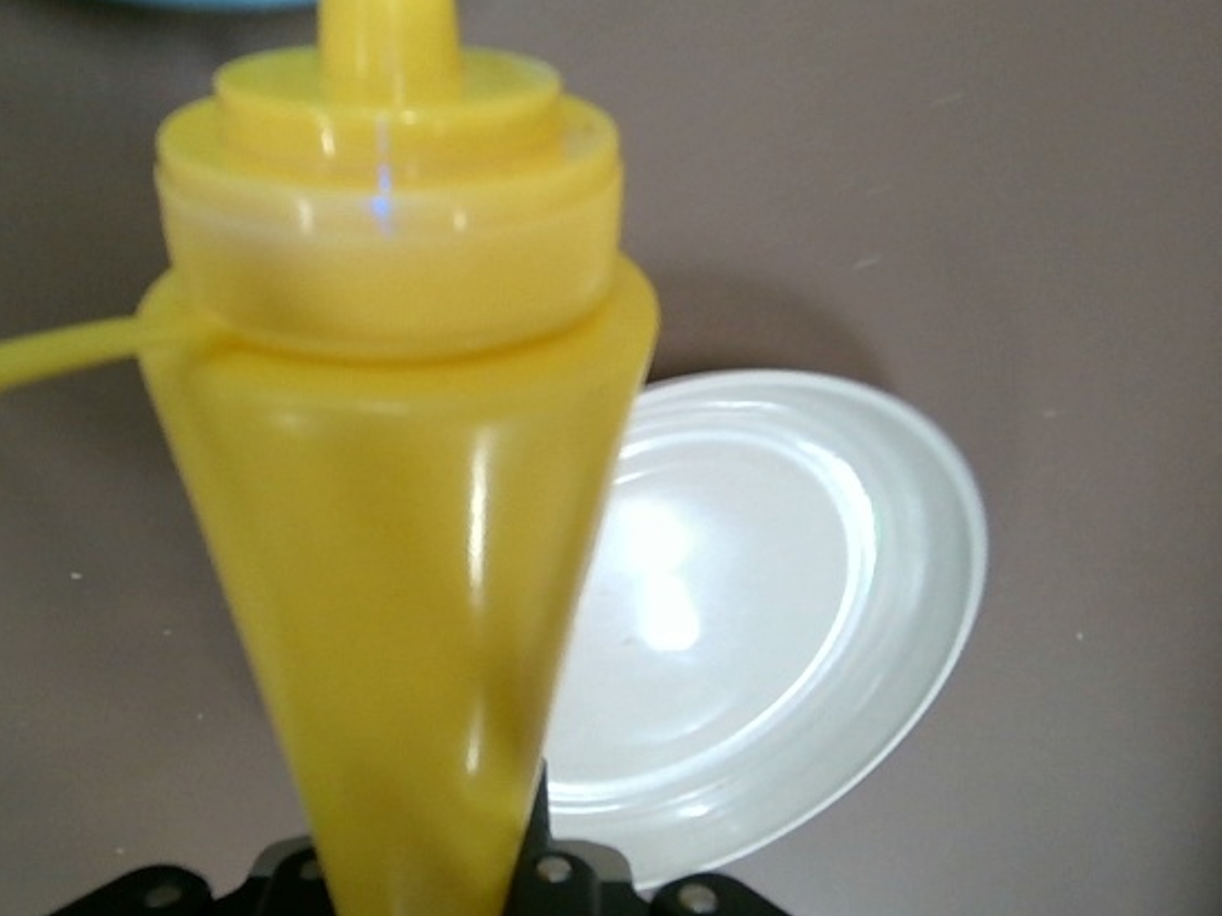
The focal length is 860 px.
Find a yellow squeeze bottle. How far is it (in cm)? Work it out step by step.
Location: (391, 200)
Opposite edges: (321, 3), (518, 850)
Size in pixels = √((518 − 321)² + (850 − 3)²) = 870 px
Physical size ≈ 14.4 cm
Depth = focal length × physical size ÷ size in pixels = 860 × 14.4 ÷ 870 = 14.2 cm
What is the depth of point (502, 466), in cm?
14.7
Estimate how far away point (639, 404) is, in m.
0.21
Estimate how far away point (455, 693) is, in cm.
12.4
